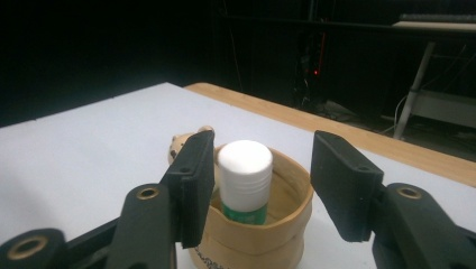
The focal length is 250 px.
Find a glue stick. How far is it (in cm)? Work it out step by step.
Location: (245, 156)
Edges: (221, 182), (269, 182)
Apparent span = 269 - 221 = 48 px
Physical span: about 2.3 cm
Distance = focal length * physical span / apparent span = 250 * 2.3 / 48 = 12.0 cm
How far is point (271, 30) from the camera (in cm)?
133.8
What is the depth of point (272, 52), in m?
1.386
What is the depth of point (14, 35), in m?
0.710
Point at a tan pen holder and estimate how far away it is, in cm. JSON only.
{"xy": [238, 246], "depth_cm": 12.2}
